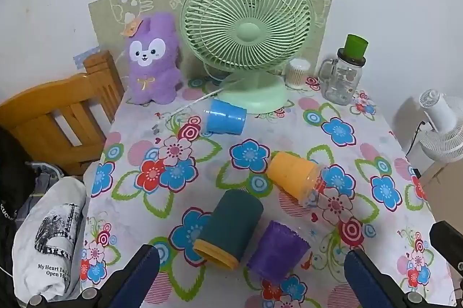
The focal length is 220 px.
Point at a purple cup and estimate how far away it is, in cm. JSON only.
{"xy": [279, 255], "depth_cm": 27.3}
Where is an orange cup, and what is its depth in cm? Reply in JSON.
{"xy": [294, 175], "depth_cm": 33.8}
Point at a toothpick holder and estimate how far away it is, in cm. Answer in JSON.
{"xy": [297, 72], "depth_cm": 50.9}
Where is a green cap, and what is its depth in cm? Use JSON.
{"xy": [356, 47], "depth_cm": 39.8}
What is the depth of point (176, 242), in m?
0.331
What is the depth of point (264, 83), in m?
0.518
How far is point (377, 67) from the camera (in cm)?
58.0
